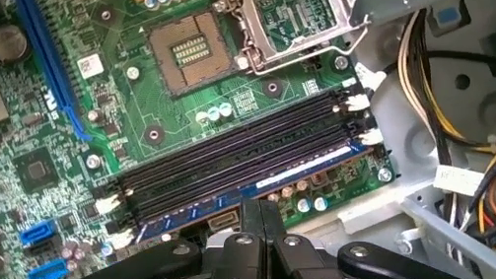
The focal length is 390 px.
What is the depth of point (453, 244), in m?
0.181
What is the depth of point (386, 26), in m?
0.241
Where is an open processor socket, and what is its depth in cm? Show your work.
Position in the image: (187, 53)
Edges: (158, 65), (223, 38)
Size in pixels = sqrt((223 - 158)^2 + (65 - 38)^2) = 70 px
True size: about 4.1 cm
Depth = focal length * true size / size in pixels = 390 * 4.1 / 70 = 22.8 cm
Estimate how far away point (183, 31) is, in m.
0.226
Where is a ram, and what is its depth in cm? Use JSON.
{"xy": [283, 177], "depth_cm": 20.4}
